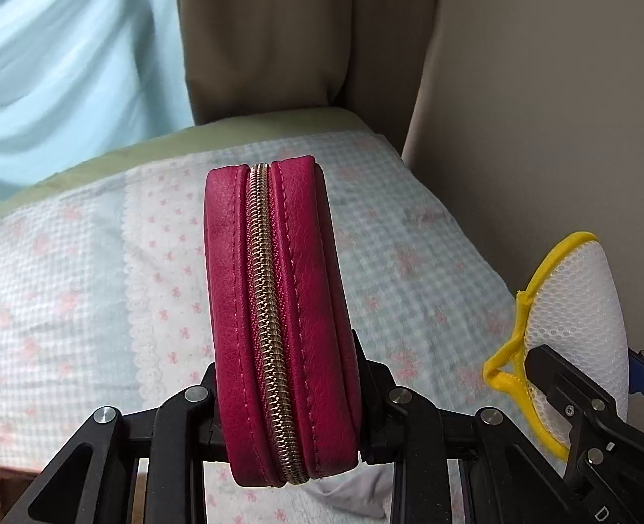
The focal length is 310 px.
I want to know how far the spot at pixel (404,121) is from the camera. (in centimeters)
76.6 centimeters
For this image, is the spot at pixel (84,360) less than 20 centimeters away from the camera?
No
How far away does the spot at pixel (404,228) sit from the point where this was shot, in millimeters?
486 millimeters
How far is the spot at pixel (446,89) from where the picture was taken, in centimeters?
60.4 centimeters
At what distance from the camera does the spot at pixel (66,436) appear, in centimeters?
25.1 centimeters
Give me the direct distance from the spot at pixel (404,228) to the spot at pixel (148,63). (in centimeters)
78.0 centimeters
